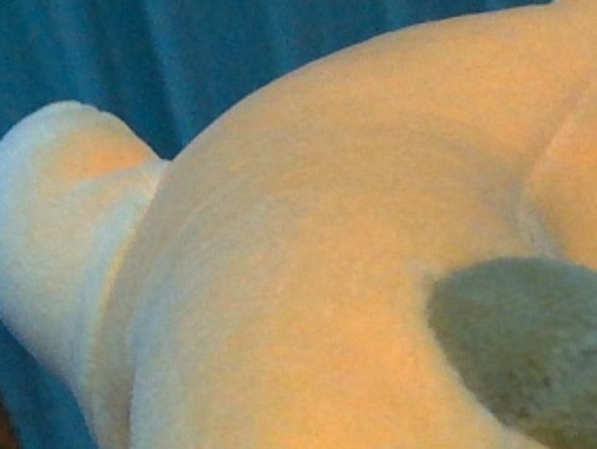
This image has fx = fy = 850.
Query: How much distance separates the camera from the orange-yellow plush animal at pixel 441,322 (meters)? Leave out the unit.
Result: 0.068
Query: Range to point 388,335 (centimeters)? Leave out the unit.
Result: 6.6
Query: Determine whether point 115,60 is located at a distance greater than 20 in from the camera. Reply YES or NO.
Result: YES
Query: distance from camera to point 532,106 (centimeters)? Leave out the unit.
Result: 12.2
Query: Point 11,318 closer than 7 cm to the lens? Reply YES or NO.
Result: NO
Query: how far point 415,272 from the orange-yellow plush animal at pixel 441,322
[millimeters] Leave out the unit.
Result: 6
